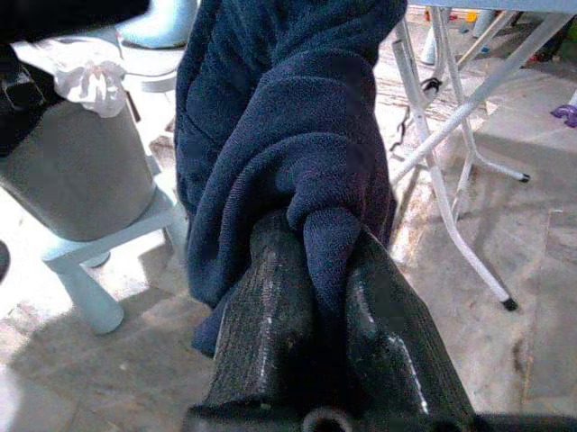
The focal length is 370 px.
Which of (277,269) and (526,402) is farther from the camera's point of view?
(526,402)

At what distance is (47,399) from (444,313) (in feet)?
2.91

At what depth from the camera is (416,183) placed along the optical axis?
1.11 m

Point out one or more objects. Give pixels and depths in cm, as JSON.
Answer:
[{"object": "laundry bin", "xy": [76, 170], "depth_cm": 59.4}]

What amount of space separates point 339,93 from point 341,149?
2.2 centimetres

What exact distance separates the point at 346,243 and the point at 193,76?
4.08 inches

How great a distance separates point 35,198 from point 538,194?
1206 millimetres

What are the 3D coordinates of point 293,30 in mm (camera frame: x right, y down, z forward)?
(2, -54, 109)

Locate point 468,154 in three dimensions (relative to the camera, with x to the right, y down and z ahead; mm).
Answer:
(498, -159, 1010)

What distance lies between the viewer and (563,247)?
91.8cm

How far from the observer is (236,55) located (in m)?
0.13

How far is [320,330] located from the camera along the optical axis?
0.207 ft

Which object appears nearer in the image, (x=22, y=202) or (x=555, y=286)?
(x=22, y=202)

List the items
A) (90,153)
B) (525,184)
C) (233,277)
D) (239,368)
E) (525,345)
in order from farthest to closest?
(525,184) > (525,345) > (90,153) > (233,277) > (239,368)

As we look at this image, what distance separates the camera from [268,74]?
0.11m

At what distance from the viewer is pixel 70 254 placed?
0.70 meters

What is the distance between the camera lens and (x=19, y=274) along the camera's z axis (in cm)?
101.1

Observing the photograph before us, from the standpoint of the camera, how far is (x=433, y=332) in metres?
0.06
